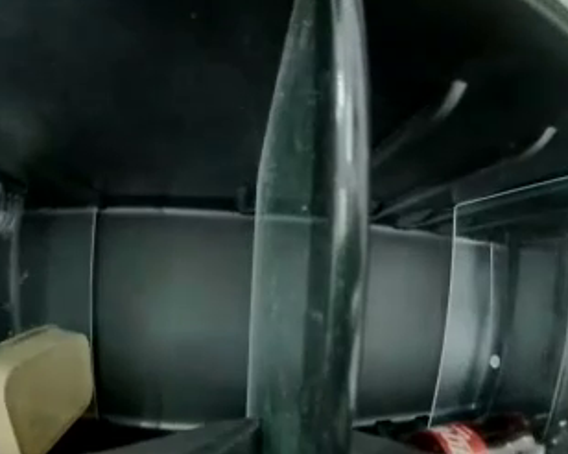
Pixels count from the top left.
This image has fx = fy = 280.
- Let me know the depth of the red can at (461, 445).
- 5.1 in
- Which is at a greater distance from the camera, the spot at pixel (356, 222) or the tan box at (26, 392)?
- The tan box at (26, 392)
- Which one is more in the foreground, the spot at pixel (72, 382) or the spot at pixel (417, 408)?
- The spot at pixel (72, 382)
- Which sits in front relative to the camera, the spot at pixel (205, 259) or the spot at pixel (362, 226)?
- The spot at pixel (362, 226)
